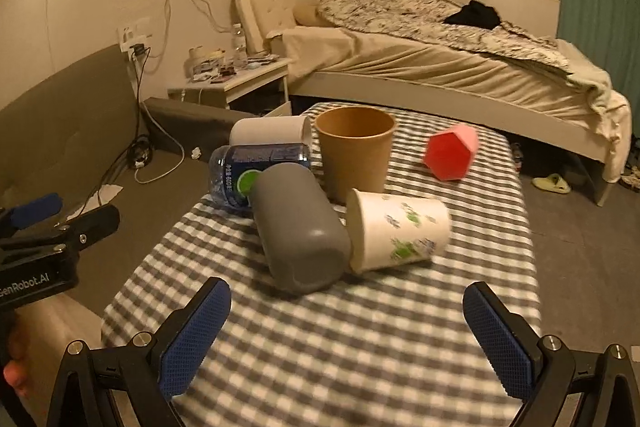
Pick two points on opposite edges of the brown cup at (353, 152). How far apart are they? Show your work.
Physical span: about 7.2 cm
Opposite edges: (322, 158), (391, 146)
Apparent span = sqrt((391 - 322)^2 + (158 - 146)^2) = 70 px
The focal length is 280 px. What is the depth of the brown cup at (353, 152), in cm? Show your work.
Distance = focal length * physical span / apparent span = 280 * 7.2 / 70 = 28.8 cm
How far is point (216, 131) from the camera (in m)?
0.729
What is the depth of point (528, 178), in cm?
125.2
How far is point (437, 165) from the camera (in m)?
0.346
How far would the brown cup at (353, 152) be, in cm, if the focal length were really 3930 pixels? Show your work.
Distance = focal length * physical span / apparent span = 3930 * 7.2 / 70 = 404.2 cm
